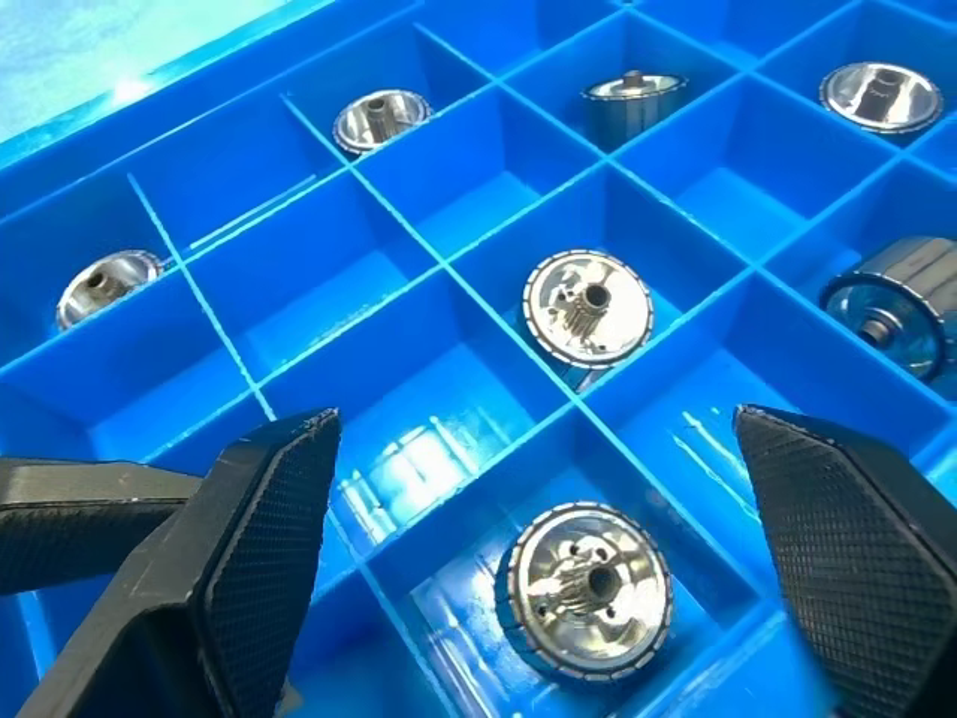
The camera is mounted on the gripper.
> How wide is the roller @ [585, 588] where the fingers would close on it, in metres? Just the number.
0.034
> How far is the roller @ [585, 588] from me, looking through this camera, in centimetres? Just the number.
11.7
